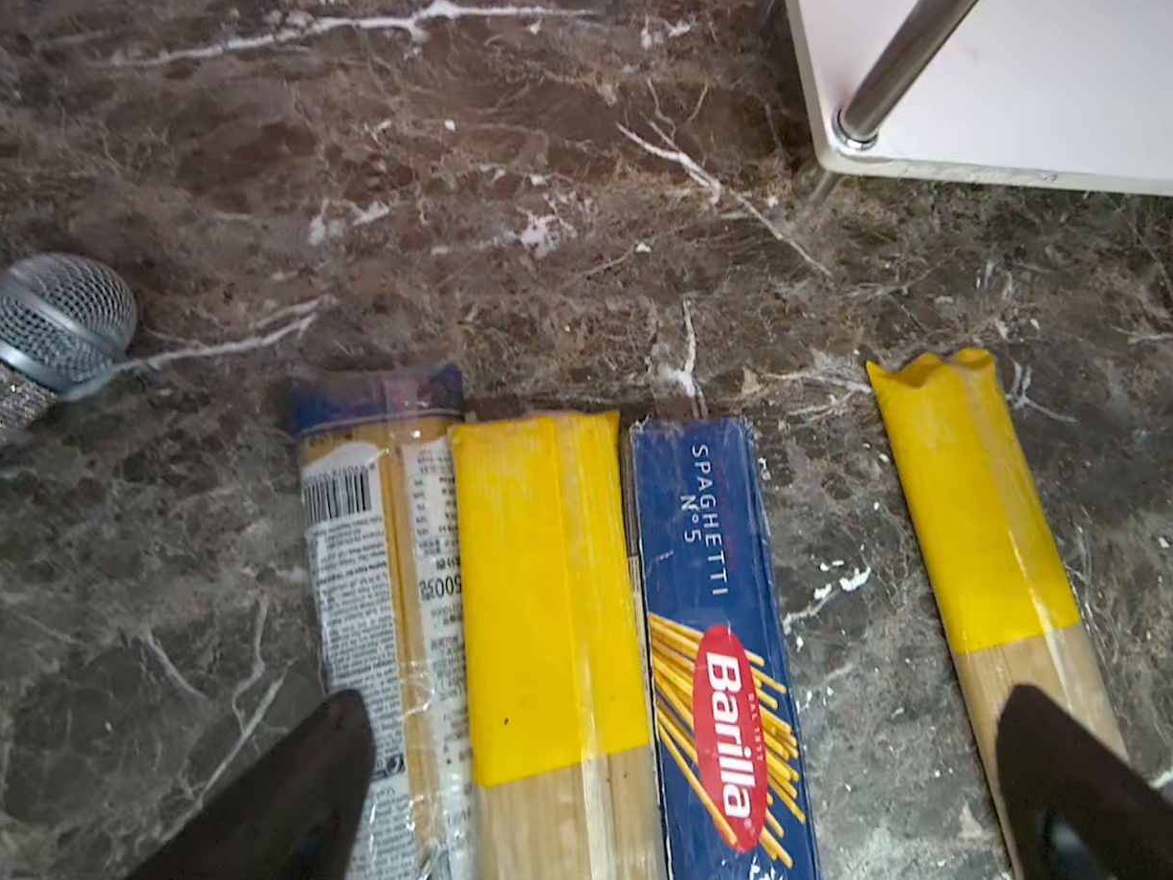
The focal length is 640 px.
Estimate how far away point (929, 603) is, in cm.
37.2
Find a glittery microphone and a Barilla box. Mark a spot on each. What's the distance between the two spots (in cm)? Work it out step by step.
Glittery microphone: pixel (44, 342), depth ≈ 26.2 cm
Barilla box: pixel (727, 729), depth ≈ 28.6 cm
Difference across the image ≈ 32.2 cm
Depth difference = 28.6 − 26.2 = 2.4 cm
Distance = √(difference across the image² + depth difference²) = √(32.2² + 2.4²) = 32.3 cm
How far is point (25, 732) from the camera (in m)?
0.254
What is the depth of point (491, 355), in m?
0.353
